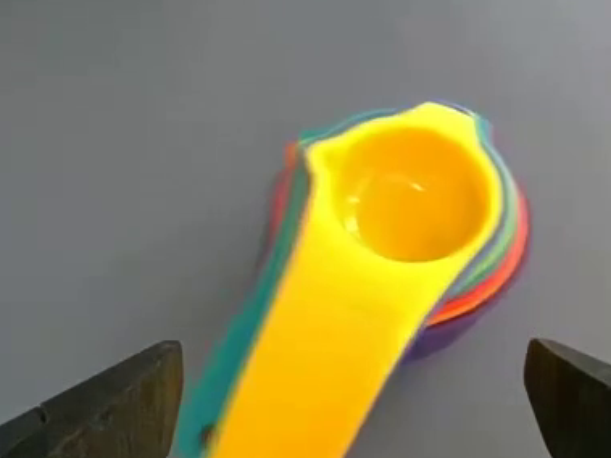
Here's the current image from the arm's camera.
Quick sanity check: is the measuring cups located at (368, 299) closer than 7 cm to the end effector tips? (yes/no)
yes
